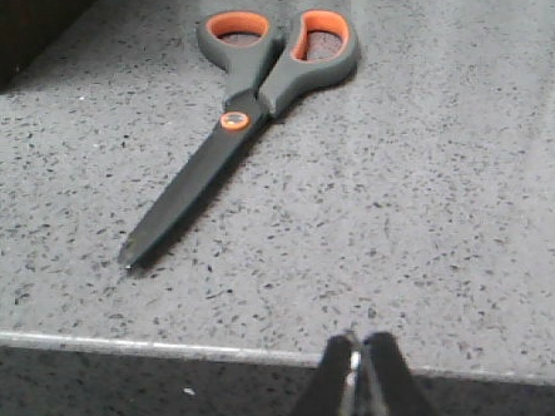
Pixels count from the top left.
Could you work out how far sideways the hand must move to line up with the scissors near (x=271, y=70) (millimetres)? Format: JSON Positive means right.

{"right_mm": -39}

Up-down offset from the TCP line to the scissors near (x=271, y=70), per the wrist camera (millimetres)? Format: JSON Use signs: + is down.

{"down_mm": -33}

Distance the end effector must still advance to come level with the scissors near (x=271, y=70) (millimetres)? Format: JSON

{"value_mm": 182}

